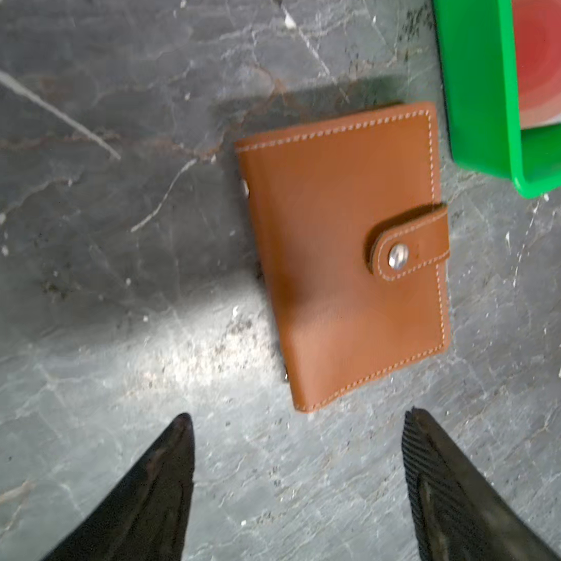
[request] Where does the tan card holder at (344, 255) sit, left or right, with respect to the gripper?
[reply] Right.
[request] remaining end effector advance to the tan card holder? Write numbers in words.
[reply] Fifty-three millimetres.
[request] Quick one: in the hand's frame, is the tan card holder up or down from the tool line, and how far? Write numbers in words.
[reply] Up twenty-three millimetres.
